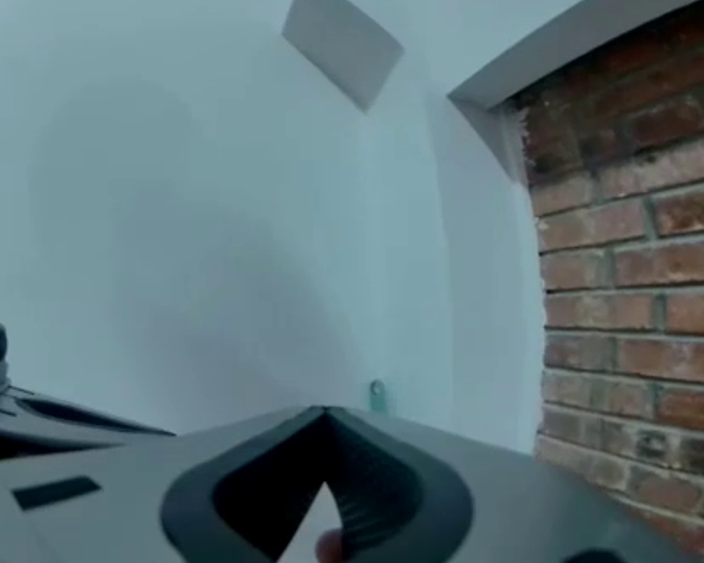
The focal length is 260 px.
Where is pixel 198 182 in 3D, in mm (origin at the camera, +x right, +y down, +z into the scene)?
(-212, -137, 305)

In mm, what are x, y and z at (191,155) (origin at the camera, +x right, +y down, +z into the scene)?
(-226, -180, 300)

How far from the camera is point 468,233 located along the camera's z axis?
31.2cm

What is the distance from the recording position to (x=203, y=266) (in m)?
0.307

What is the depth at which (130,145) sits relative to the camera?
258mm

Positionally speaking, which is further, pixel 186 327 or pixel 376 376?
pixel 376 376

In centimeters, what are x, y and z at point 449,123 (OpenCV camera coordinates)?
(14.1, -22.0, 31.7)

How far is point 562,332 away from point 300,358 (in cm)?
39.2

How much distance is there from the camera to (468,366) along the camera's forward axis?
0.300 m

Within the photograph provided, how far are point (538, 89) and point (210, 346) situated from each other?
636 mm

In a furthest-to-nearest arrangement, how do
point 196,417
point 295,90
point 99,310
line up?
1. point 295,90
2. point 196,417
3. point 99,310

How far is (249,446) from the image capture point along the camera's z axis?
0.068 meters

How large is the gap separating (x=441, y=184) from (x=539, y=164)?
204mm

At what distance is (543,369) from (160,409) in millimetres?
561

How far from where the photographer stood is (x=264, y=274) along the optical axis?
34.4cm

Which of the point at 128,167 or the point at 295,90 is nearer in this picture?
the point at 128,167

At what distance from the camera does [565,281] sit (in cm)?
32.3

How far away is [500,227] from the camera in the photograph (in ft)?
1.130

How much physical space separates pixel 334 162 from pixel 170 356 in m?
0.380

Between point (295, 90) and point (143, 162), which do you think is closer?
point (143, 162)

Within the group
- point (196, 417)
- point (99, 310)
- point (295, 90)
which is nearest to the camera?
point (99, 310)

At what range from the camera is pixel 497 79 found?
0.281m

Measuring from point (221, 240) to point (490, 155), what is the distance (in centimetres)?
41.6
